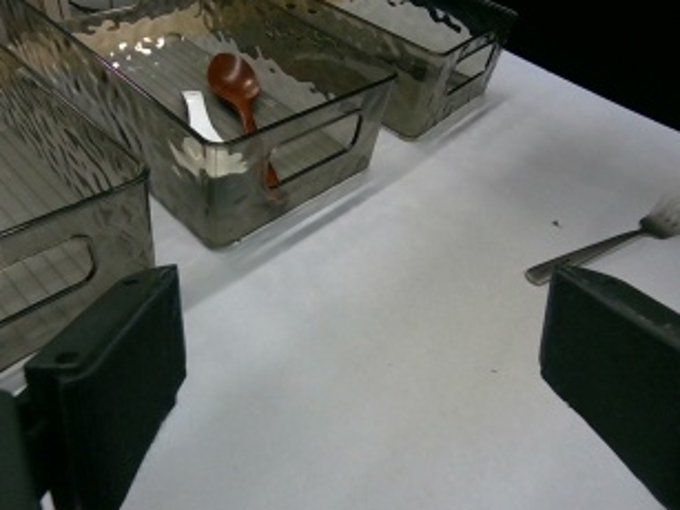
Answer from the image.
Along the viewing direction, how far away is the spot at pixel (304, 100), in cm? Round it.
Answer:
39
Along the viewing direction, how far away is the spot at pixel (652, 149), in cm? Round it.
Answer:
48
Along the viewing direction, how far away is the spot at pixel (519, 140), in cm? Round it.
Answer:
44
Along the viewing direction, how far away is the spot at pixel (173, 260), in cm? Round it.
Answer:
28
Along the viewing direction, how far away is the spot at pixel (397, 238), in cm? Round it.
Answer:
32
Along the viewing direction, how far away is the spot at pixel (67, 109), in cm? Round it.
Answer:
24
